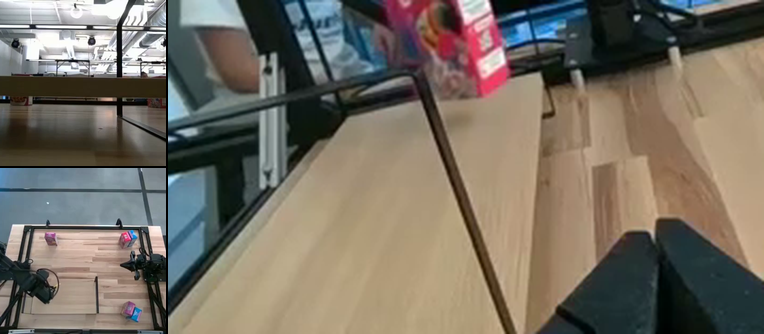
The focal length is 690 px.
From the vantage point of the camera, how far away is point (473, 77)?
1.818 ft

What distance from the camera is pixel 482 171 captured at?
0.508 m

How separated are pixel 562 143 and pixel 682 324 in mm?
537

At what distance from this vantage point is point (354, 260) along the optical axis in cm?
44.7

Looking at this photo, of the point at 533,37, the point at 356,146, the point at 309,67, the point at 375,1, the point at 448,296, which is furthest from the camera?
the point at 533,37

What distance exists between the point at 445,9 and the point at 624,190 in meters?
0.195

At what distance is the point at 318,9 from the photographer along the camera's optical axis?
0.792 metres

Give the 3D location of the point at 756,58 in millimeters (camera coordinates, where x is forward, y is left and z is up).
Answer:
(646, -289, 108)

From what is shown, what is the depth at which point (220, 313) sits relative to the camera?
44.1 centimetres

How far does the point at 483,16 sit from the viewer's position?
550mm

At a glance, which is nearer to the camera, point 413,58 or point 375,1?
point 413,58

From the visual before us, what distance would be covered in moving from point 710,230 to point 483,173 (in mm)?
168

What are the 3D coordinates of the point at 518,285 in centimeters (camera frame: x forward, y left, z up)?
(39.2, -3.1, -6.7)

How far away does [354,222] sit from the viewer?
496mm

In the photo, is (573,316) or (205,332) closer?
(573,316)

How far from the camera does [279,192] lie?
0.716m

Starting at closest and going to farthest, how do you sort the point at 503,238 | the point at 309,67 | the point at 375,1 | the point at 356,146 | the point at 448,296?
the point at 448,296
the point at 503,238
the point at 356,146
the point at 375,1
the point at 309,67

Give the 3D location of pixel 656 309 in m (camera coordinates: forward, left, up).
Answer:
(0.075, -0.021, -0.016)

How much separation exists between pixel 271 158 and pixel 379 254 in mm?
350

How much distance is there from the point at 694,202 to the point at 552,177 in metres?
0.135

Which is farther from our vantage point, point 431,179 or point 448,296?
point 431,179

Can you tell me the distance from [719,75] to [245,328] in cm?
46.2

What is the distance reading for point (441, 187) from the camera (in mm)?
502
